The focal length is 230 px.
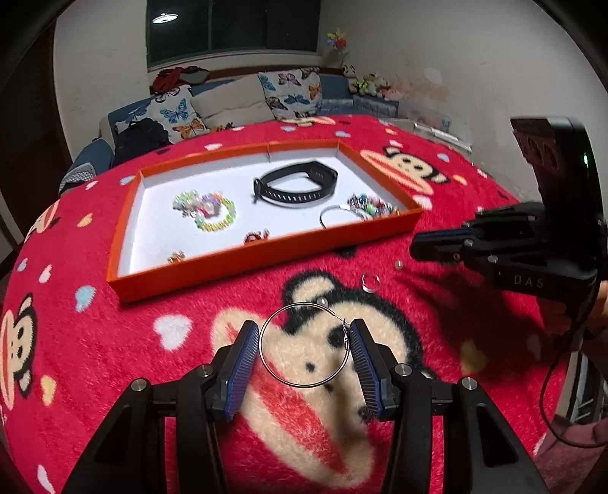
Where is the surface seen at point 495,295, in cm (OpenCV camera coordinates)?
(19.8, 3.2, 18.1)

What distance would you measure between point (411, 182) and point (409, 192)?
0.036 metres

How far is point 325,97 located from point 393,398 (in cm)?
240.4

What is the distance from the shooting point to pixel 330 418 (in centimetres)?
11.5

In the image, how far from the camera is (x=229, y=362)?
8.4 cm

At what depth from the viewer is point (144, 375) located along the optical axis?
0.118m

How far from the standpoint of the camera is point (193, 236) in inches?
7.94

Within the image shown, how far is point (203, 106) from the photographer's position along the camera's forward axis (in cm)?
127.1

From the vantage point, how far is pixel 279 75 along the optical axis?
1.431 m

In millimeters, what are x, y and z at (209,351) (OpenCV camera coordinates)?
(-63, 57, 138)

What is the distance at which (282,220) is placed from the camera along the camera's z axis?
0.740ft

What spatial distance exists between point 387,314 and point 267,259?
10.1 centimetres

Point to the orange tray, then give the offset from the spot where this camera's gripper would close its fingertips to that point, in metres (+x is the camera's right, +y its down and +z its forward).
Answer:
[266,258], offset (-0.029, -0.039, 0.048)

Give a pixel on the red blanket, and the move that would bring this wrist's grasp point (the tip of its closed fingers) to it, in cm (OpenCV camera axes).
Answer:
(437,213), offset (17.7, -10.3, 13.9)

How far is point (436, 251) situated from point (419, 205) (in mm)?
90

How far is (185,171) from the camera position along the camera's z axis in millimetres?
263

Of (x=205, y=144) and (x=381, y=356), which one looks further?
(x=205, y=144)

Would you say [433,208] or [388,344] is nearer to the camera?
[388,344]

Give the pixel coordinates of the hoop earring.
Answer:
(304, 344)

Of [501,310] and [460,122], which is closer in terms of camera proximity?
[501,310]
